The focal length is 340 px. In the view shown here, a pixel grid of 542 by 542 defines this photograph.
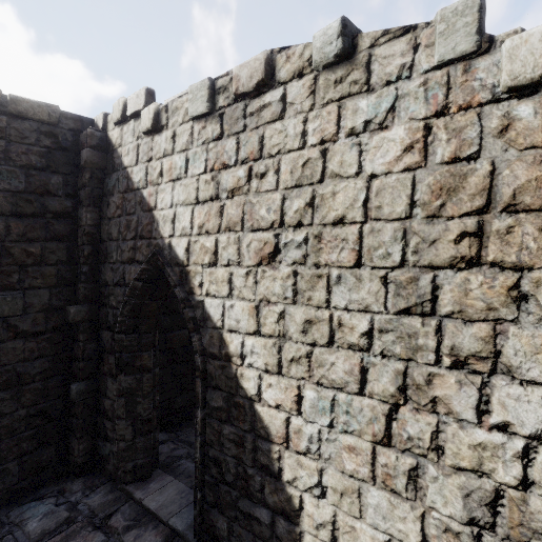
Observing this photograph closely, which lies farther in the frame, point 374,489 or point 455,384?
point 374,489

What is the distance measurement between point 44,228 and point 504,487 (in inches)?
282

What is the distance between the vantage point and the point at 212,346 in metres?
4.65

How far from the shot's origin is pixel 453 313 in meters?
2.76

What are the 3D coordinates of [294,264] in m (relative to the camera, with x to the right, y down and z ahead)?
(0.26, -0.07, 3.71)

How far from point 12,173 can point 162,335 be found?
4366 millimetres

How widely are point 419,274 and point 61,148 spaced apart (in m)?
6.48

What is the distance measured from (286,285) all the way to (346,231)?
37.1 inches

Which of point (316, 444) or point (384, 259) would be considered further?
point (316, 444)

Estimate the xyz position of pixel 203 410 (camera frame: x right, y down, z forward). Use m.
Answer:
(-0.94, 1.95, 4.76)

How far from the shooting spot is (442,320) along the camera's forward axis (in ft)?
9.24

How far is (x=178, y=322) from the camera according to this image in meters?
8.42

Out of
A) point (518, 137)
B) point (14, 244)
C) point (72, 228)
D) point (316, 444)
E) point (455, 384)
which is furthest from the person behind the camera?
point (72, 228)

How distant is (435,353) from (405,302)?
18.8 inches

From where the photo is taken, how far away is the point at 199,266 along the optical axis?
4688mm

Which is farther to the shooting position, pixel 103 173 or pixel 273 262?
pixel 103 173

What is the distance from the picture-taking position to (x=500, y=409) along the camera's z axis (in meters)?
2.59

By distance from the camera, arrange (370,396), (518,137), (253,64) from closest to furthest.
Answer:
(518,137)
(370,396)
(253,64)

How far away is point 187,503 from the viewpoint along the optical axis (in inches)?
223

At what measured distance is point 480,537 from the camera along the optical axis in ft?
8.93

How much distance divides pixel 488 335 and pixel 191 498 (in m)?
5.51

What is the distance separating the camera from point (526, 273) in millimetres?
2447

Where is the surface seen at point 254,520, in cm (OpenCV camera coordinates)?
(-21, 310, 427)
